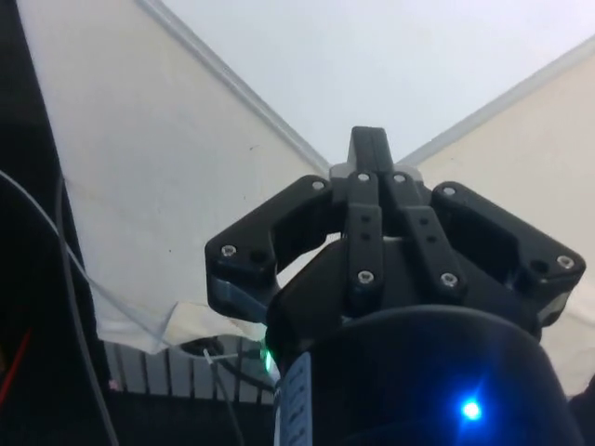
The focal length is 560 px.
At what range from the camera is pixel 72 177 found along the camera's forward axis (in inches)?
26.82

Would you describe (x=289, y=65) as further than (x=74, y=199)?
No

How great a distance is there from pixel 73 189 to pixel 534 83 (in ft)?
1.748

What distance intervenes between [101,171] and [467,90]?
42.1cm

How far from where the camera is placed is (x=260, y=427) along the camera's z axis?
103.3 centimetres

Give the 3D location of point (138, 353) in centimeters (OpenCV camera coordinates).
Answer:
(-26.7, 20.0, 94.3)

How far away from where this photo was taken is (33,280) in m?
0.967

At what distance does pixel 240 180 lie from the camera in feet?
2.205

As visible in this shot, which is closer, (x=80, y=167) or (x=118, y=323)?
(x=80, y=167)

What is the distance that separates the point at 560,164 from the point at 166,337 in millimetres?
600

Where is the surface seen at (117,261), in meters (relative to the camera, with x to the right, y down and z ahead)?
(-0.249, 0.039, 0.777)

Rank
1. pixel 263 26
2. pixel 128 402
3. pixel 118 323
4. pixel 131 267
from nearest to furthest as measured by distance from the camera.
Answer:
pixel 263 26 → pixel 131 267 → pixel 118 323 → pixel 128 402

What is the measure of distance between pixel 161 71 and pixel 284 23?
13.7cm

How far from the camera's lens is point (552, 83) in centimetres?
57.0

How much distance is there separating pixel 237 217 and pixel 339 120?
7.59 inches

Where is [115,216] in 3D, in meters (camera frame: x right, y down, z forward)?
(-0.233, -0.022, 0.721)

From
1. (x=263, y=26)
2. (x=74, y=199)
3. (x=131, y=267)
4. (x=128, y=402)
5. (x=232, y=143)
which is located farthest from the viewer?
(x=128, y=402)

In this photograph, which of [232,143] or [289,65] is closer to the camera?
[289,65]

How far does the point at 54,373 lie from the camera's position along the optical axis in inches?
41.39

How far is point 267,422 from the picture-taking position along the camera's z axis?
1.035 metres

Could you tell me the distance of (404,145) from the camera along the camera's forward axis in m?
0.622

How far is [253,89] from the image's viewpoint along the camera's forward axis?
585mm

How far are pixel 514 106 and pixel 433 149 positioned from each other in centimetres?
9.1
